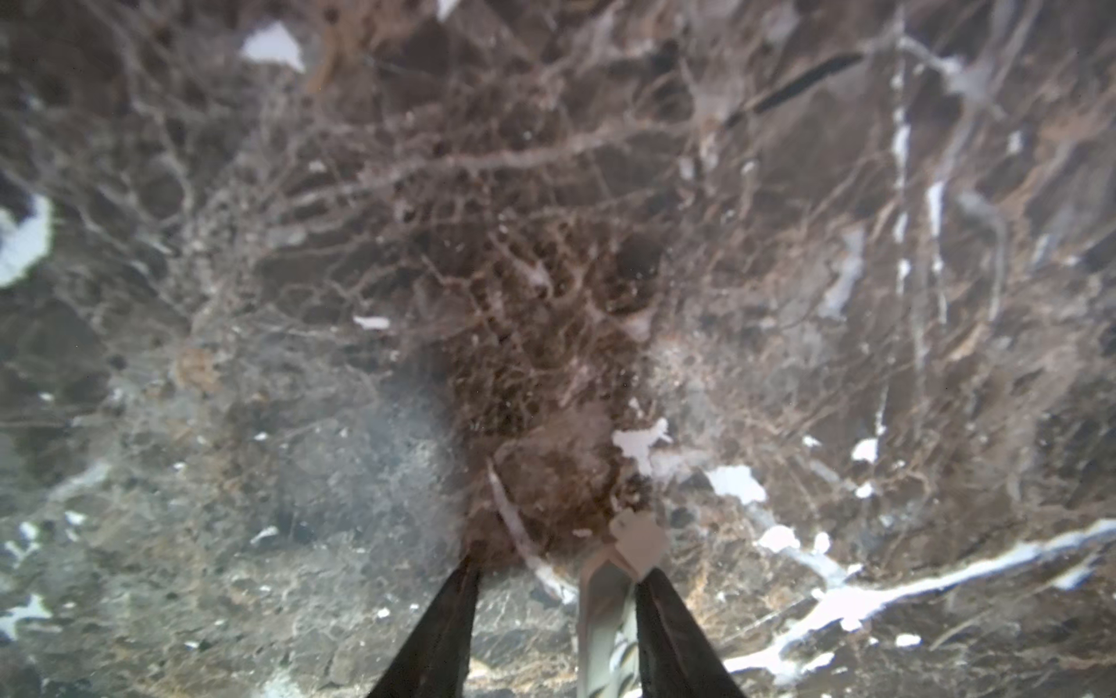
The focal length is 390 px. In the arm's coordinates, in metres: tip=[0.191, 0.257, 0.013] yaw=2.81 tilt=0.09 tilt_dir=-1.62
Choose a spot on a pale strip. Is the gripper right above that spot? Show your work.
Pale strip: pixel (606, 604)
Where the gripper would land: (549, 576)
Gap right in the image ≈ 0.013 m
Gap up in the image ≈ -0.002 m
Image right, in the arm's axes = (cos(yaw), sin(yaw)) = (cos(2.81), sin(2.81)) = (-0.946, 0.326)
Image up, in the arm's axes = (-sin(yaw), cos(yaw)) = (-0.326, -0.946)
Move = gap right × image right + gap up × image up = 0.013 × (-0.946, 0.326) + (-0.002) × (-0.326, -0.946) = (-0.012, 0.006) m
Goal = tip + move = (0.191, 0.257) + (-0.012, 0.006) = (0.179, 0.263) m
Distance to move = √((-0.012)² + 0.006²) = 0.013 m
Lined up (within 0.02 m)? 0.013 < 0.02, so yes
